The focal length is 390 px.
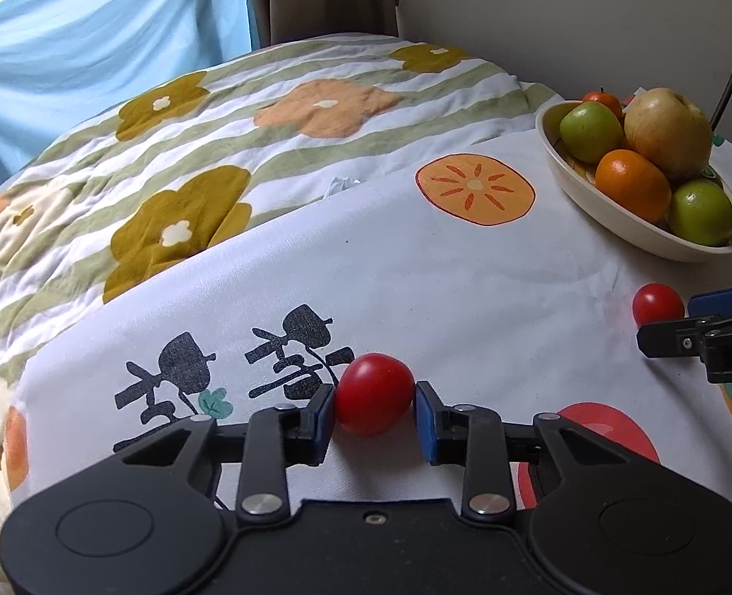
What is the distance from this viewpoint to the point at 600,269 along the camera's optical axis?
210 mm

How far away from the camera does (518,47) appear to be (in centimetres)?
89.0

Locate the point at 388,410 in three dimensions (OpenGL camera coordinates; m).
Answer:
(0.008, -0.043, -0.142)

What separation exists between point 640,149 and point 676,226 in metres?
0.060

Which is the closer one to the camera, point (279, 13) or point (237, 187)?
point (237, 187)

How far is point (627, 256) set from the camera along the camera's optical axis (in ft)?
0.709

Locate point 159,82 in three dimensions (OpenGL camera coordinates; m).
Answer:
(-0.745, 0.774, -1.083)

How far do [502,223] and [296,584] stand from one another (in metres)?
0.233

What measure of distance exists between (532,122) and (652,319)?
2.113ft

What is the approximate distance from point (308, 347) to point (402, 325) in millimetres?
48

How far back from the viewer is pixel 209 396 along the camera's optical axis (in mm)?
171

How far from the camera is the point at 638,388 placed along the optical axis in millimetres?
161

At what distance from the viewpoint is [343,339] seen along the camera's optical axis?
0.189 metres

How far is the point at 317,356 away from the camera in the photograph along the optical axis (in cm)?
18.4

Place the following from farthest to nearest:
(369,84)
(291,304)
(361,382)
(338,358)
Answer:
1. (369,84)
2. (291,304)
3. (338,358)
4. (361,382)

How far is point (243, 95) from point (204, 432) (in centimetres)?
89.9

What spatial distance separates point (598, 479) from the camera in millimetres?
61

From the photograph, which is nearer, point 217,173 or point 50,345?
point 50,345

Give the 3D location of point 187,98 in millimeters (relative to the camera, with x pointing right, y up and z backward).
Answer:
(-453, 502, -806)

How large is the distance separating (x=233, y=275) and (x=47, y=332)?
1.528 ft

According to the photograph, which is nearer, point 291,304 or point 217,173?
point 291,304

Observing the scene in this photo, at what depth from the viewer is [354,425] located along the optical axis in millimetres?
145

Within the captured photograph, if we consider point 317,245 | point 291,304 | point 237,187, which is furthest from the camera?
point 237,187
